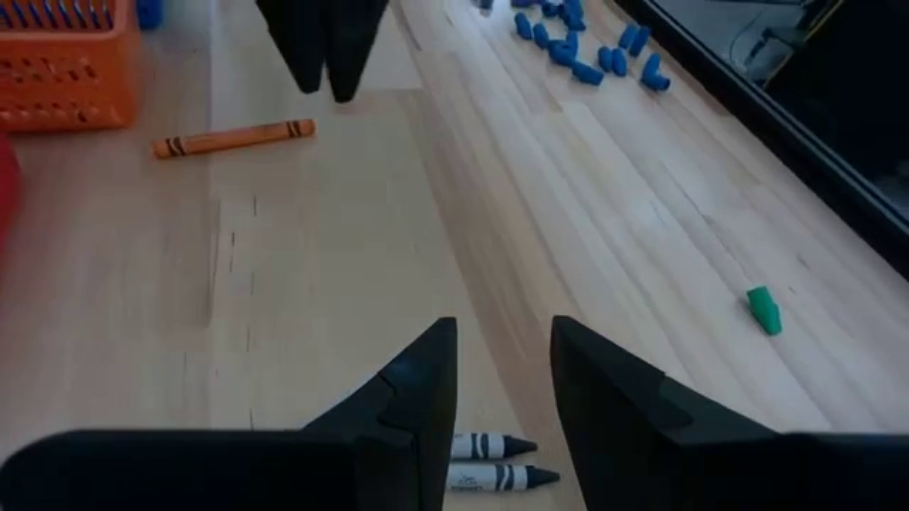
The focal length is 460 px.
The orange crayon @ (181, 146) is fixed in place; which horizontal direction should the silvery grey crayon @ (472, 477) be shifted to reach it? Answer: Left.
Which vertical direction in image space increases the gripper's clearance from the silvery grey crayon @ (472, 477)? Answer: Up.
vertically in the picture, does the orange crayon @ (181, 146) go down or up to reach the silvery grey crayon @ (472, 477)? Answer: Down.
